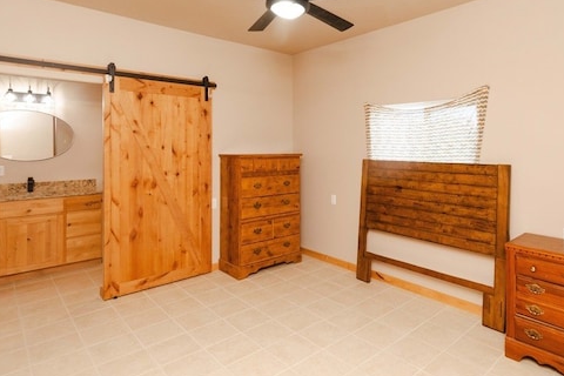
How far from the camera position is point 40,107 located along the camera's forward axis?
487cm

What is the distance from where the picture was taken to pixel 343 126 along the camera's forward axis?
14.2ft

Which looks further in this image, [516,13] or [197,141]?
[197,141]

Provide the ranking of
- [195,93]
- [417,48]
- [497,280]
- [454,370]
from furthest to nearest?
[195,93], [417,48], [497,280], [454,370]

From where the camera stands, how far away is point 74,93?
4.99 meters

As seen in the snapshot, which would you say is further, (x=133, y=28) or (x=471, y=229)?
(x=133, y=28)

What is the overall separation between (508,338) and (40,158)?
18.0 ft

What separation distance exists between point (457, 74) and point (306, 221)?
2.76m

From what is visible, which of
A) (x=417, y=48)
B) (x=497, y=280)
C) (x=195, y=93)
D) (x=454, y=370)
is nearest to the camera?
(x=454, y=370)

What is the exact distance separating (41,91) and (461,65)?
5063mm

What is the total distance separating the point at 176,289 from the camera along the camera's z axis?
401 centimetres

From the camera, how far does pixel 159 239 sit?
4.09m

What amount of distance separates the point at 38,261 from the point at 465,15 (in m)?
5.30

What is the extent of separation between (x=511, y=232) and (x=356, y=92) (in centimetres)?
224

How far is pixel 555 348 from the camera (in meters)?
2.27

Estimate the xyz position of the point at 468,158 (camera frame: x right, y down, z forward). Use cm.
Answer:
(172, -28, 312)

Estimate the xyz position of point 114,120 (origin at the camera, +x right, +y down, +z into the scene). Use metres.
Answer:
(-1.66, -0.69, 3.73)

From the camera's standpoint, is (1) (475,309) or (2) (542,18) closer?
(2) (542,18)

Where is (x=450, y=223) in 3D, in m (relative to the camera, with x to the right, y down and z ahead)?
(1.57, 0.33, 3.19)

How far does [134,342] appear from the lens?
2.97 metres

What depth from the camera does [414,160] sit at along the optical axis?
3.56 meters

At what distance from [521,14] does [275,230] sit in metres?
3.35

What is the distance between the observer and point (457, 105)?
3159mm
